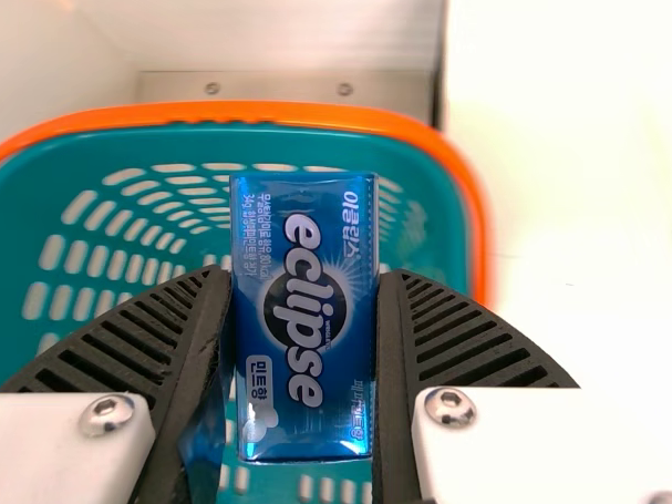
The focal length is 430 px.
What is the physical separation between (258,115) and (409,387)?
0.558 feet

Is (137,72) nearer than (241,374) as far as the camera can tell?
No

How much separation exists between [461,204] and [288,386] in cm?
11.2

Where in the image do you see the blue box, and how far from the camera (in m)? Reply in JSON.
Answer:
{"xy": [305, 315], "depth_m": 0.111}

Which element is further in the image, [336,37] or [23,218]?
[336,37]

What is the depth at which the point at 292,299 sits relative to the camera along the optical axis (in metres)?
0.110

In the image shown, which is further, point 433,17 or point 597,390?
point 433,17

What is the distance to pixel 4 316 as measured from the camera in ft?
0.808

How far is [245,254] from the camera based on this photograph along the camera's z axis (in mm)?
110

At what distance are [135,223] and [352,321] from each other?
0.273 m

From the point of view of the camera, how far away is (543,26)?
0.258 m

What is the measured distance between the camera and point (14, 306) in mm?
251

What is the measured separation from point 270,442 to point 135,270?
0.912ft

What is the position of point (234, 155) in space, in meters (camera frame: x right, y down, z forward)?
(-0.058, -0.055, 0.243)

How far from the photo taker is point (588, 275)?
23.4 cm

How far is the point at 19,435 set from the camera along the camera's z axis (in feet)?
0.199

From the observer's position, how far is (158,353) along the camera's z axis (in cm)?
8.6

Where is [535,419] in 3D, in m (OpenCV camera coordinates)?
(0.029, 0.025, 0.064)
